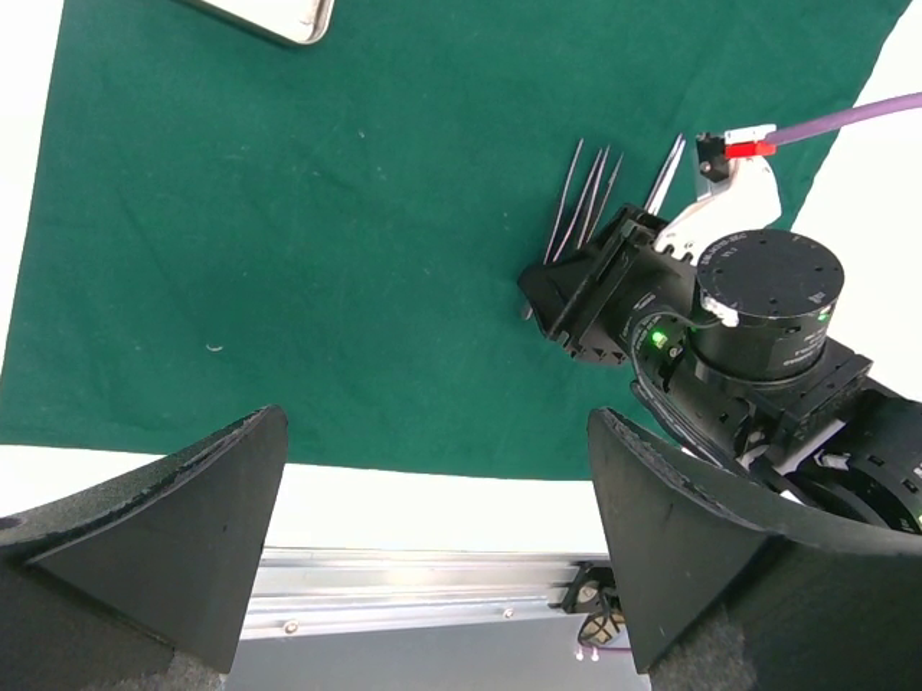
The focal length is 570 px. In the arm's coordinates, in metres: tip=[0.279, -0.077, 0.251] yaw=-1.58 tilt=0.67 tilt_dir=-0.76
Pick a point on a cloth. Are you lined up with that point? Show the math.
Cloth: pixel (298, 229)
Where the gripper would land if lowered vertically: (269, 242)
Error right in the image ~ 0.018 m
Error up in the image ~ 0.006 m
Image right, in the arm's axes = (cos(yaw), sin(yaw)) = (cos(-1.58), sin(-1.58)) = (-0.009, -1.000)
Image up, in the arm's axes = (-sin(yaw), cos(yaw)) = (1.000, -0.009)
Move = error right * image right + error up * image up = 0.018 * (-0.009, -1.000) + 0.006 * (1.000, -0.009) = (0.006, -0.018) m
New position = tip + move = (0.279, -0.077) + (0.006, -0.018) = (0.285, -0.095) m
Length of the move = sqrt(0.006**2 + (-0.018)**2) = 0.019 m
Lined up (within 0.02 m)? 0.019 < 0.02, so yes
